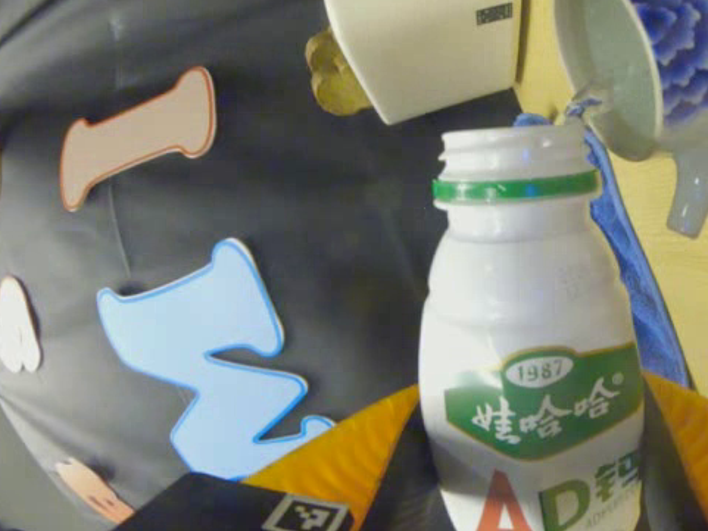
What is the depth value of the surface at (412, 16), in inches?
~12.2 in
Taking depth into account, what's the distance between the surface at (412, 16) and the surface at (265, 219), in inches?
~13.4 in
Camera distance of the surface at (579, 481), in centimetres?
~8.7 cm
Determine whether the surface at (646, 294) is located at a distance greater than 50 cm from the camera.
Nope
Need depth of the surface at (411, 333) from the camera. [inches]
~21.4 in
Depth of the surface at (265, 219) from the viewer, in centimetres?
~57.8 cm
